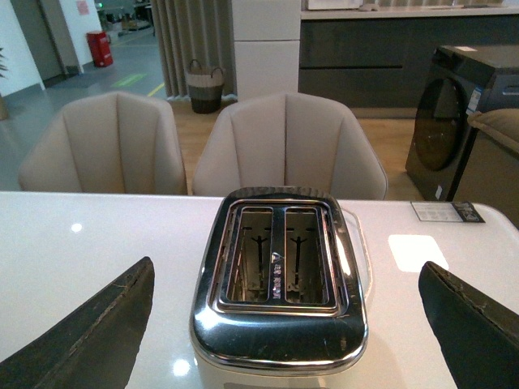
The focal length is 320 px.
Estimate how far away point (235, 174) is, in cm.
88.4
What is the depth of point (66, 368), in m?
0.061
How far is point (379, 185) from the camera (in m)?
0.813
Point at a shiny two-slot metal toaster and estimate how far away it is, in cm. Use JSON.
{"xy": [278, 315], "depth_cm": 26.8}
